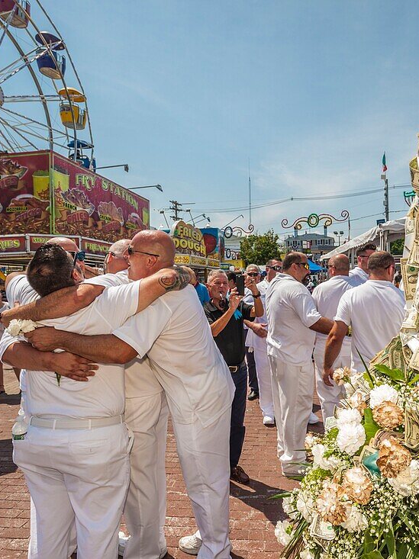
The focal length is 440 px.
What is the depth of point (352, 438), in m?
1.371
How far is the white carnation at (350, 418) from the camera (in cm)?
143.2
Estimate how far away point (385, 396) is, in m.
1.389
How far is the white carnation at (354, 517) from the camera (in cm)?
131.6
